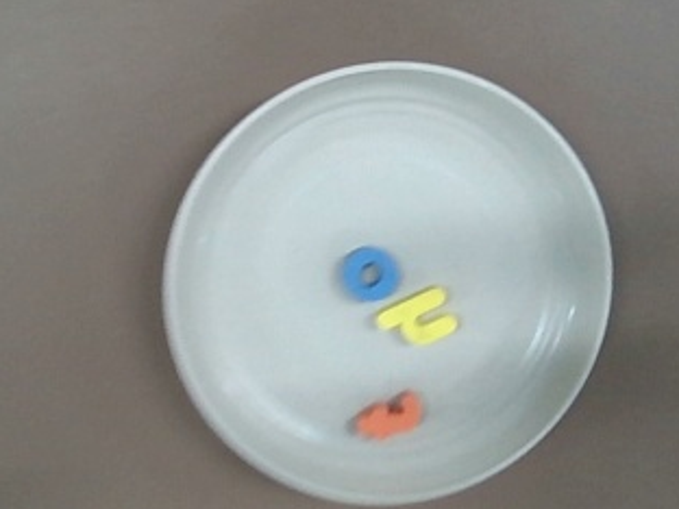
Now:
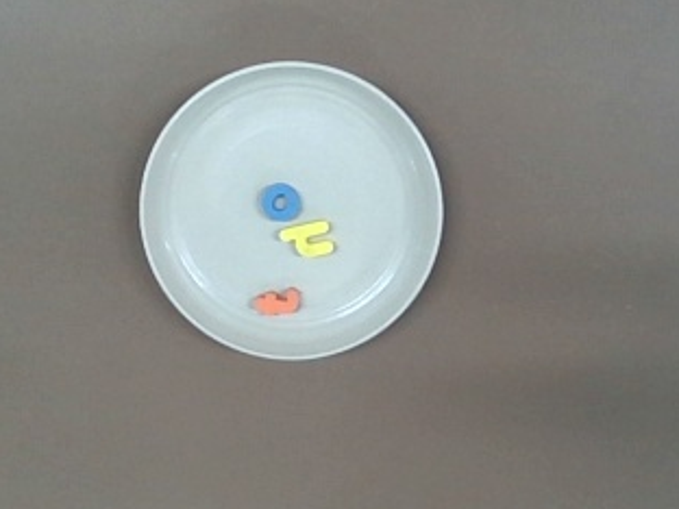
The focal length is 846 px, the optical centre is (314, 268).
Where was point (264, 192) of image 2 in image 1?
[343, 264]
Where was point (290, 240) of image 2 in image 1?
[393, 325]
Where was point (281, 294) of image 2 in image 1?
[394, 405]
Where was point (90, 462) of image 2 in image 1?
out of view
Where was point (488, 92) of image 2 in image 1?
[633, 59]
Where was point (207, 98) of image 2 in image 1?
[240, 143]
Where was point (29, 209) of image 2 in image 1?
[3, 357]
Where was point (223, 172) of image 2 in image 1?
[278, 247]
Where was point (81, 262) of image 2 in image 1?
[94, 417]
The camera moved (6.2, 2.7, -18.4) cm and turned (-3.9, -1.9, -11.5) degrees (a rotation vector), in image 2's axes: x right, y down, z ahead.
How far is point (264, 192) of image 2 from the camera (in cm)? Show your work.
Same point in image 1: (343, 264)
Lens distortion: small
Without the rotation = (343, 264) rotated by (3.9, 1.9, 11.5) degrees = (377, 215)
Shift in x = 377 − 264 = 113 px
Pixels from centre = 377 − 314 = 63 px
Depth = (focal length × move right − pixels from centre × move ahead) ÷ shift = (846 × 6.2 − 63 × (-18.4)) ÷ 113 = (5245.2 − (-1159.2)) ÷ 113 = 6404.4 ÷ 113 = 56.7 cm
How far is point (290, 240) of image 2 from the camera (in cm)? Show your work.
Same point in image 1: (393, 325)
Lens distortion: small
Without the rotation = (393, 325) rotated by (3.9, 1.9, 11.5) degrees = (414, 285)
Shift in x = 414 − 290 = 124 px
Pixels from centre = 414 − 314 = 100 px
Depth = (focal length × move right − pixels from centre × move ahead) ÷ shift = (846 × 6.2 − 100 × (-18.4)) ÷ 124 = (5245.2 − (-1840)) ÷ 124 = 7085.2 ÷ 124 = 57.1 cm
